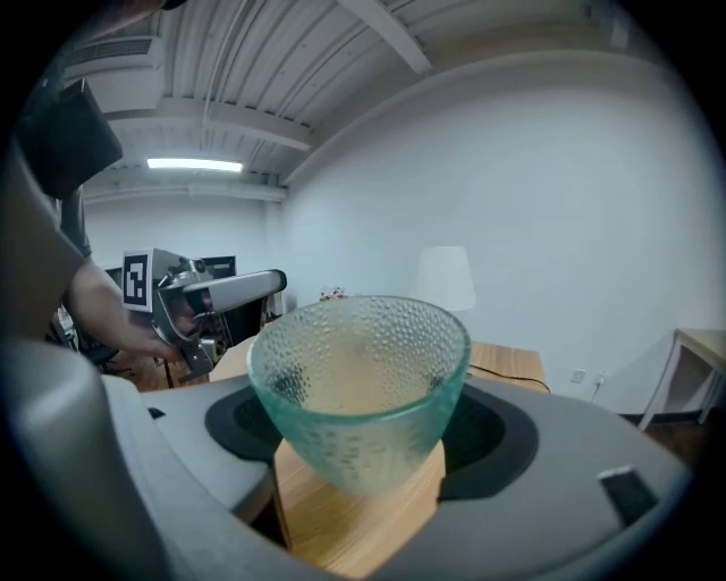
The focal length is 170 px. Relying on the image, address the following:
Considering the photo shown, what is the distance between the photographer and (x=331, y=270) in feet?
6.787

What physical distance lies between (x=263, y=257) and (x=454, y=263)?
3602 millimetres

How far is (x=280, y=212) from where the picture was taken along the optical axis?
9.414 feet

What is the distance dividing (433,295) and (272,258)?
10.898 feet

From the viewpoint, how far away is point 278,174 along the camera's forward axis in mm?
2760

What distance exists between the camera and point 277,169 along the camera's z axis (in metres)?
2.611

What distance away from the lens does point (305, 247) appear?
239.4 cm

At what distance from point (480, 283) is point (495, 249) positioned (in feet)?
0.790

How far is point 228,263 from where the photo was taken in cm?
292.0

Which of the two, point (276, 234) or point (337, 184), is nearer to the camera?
point (337, 184)

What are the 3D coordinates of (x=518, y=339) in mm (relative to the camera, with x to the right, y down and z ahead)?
(1022, 354, 866)

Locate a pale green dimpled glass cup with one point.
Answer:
(357, 380)

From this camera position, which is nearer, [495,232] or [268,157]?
[495,232]

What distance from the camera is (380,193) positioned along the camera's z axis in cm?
140.9

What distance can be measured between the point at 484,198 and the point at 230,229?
3743mm

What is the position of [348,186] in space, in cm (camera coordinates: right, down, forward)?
(-14.9, -103.9, 164.2)

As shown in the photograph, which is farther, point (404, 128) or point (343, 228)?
point (343, 228)

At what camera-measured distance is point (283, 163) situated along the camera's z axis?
246.0cm
